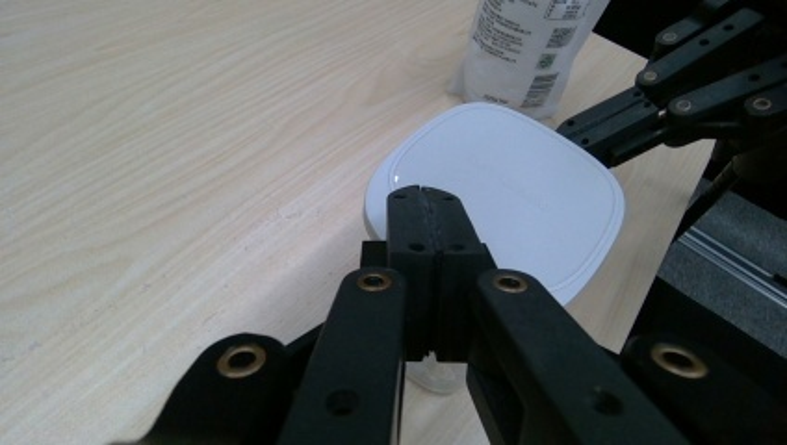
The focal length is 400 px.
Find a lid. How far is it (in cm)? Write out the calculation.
Position in the image: (539, 193)
Endpoints: (390, 155), (615, 234)
Apparent size = √((615 - 390)² + (234 - 155)²) = 238 px
Actual size ≈ 7.0 cm
Depth = focal length × actual size / apparent size = 400 × 7.0 / 238 = 11.8 cm
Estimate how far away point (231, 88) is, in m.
0.316
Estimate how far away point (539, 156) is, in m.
0.134
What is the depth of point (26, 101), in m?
0.277
